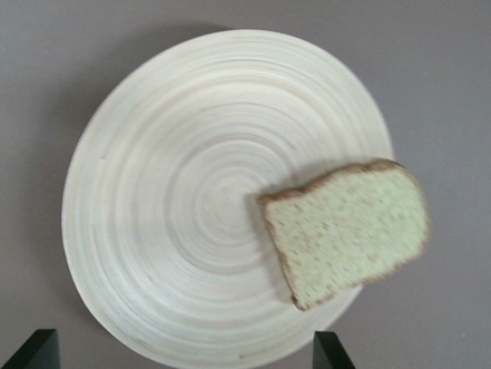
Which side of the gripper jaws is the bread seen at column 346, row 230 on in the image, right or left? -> right
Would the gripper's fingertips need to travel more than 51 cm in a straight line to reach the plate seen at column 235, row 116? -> nope
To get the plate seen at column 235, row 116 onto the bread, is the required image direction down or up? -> down
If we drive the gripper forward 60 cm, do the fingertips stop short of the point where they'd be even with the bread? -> nope
